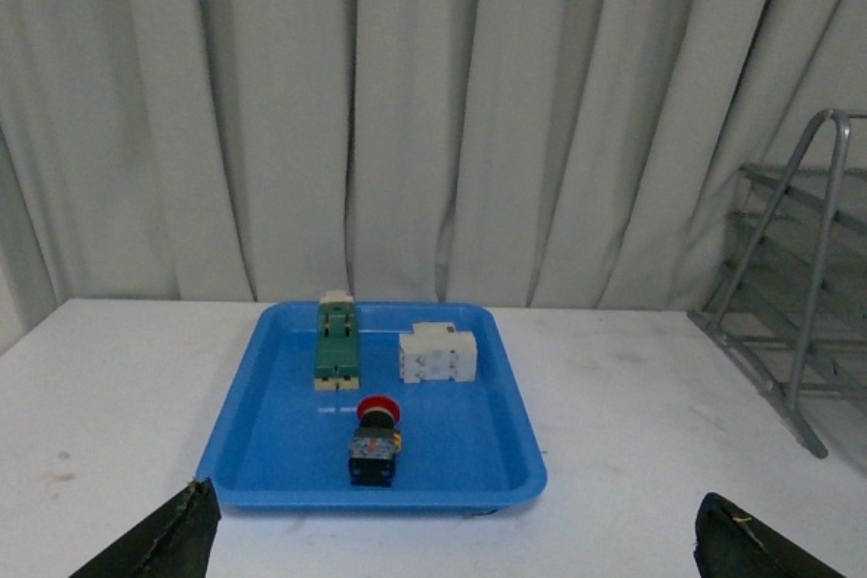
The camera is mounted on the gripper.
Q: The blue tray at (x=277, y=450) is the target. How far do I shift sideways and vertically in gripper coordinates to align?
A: left: 10.9 cm / down: 25.3 cm
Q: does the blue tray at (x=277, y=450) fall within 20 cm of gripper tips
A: nope
